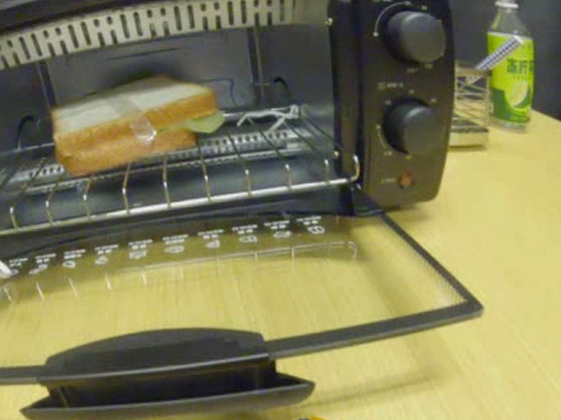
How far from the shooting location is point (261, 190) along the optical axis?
268mm

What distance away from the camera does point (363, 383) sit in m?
0.167

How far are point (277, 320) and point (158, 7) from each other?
7.54 inches

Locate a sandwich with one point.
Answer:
(133, 123)

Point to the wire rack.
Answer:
(182, 177)

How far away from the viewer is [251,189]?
0.268 m

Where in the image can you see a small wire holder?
(470, 110)

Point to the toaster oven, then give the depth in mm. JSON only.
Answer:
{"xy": [394, 171], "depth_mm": 275}

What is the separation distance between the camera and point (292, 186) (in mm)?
265

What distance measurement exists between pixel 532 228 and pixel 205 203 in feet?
0.770

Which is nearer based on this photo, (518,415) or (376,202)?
(518,415)

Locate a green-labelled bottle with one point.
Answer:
(509, 63)

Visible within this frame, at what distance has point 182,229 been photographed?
26.8 centimetres

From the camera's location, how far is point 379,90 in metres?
0.243

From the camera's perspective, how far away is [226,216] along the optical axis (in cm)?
26.9

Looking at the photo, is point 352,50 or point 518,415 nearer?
point 518,415

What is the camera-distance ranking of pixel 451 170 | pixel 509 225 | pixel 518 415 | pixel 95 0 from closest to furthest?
1. pixel 518 415
2. pixel 95 0
3. pixel 509 225
4. pixel 451 170

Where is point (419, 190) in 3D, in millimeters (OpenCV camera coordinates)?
(96, -17, 286)

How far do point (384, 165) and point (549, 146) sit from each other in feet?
1.038

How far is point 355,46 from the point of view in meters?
0.229

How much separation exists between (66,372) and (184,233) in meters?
0.155

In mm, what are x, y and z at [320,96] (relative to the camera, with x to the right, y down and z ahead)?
(28, -84, 271)
